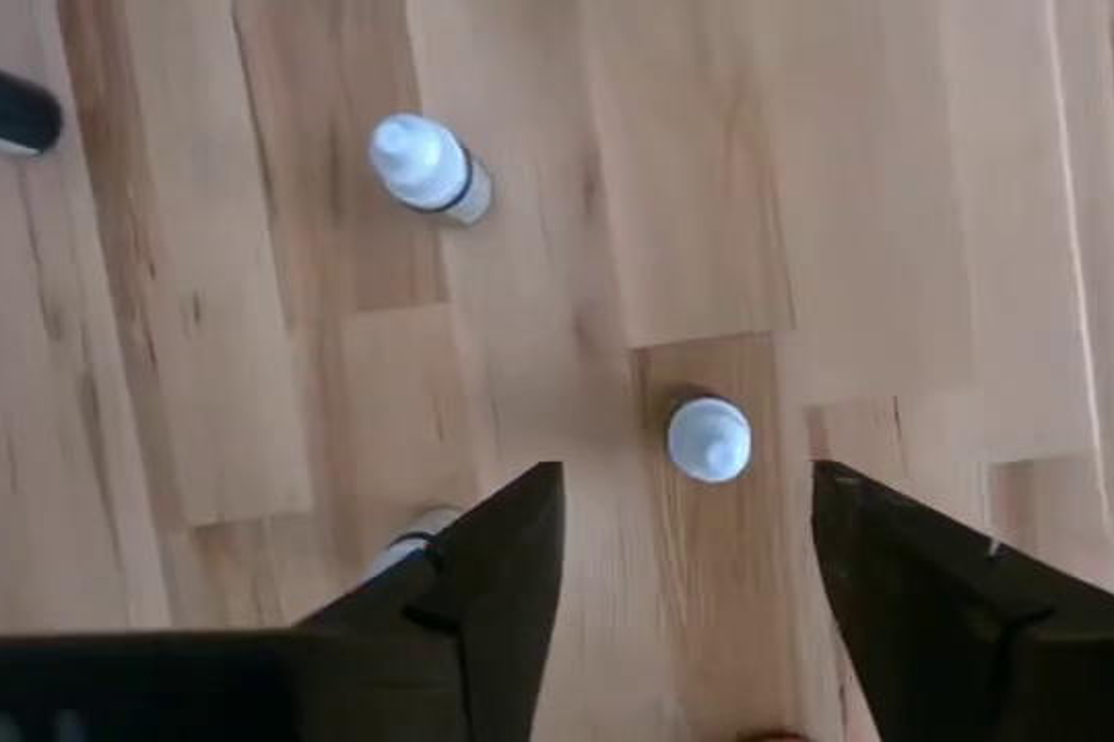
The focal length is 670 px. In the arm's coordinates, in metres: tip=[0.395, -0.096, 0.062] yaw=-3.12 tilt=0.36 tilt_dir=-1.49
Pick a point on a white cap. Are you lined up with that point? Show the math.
White cap: at (710, 442)
Going straight down, the gripper lands at: (678, 460)
Error right in the picture ≈ 0.006 m
Error up in the picture ≈ 0.005 m
Picture right, in the arm's axes = (cos(yaw), sin(yaw)) = (cos(-3.12), sin(-3.12)) = (-1.000, -0.022)
Picture up, in the arm's axes = (-sin(yaw), cos(yaw)) = (0.022, -1.000)
Move = error right · picture right + error up · picture up = 0.006 · (-1.000, -0.022) + 0.005 · (0.022, -1.000) = (-0.006, -0.005) m
Goal = tip + move = (0.395, -0.096) + (-0.006, -0.005) = (0.389, -0.101) m
Length of the move = √((-0.006)² + (-0.005)²) = 0.008 m
Lined up (within 0.02 m)? 0.008 < 0.02, so yes
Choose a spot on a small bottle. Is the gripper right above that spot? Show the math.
Small bottle: at (436, 176)
Going straight down, the gripper lands at: (678, 460)
Error right in the picture ≈ -0.050 m
Error up in the picture ≈ 0.059 m
Picture right, in the arm's axes = (cos(yaw), sin(yaw)) = (cos(-3.12), sin(-3.12)) = (-1.000, -0.022)
Picture up, in the arm's axes = (-sin(yaw), cos(yaw)) = (0.022, -1.000)
Move = error right · picture right + error up · picture up = -0.050 · (-1.000, -0.022) + 0.059 · (0.022, -1.000) = (0.051, -0.058) m
Goal = tip + move = (0.395, -0.096) + (0.051, -0.058) = (0.446, -0.154) m
Length of the move = √(0.051² + (-0.058)²) = 0.077 m
Lined up (within 0.02 m)? 0.077 ≥ 0.02, so no
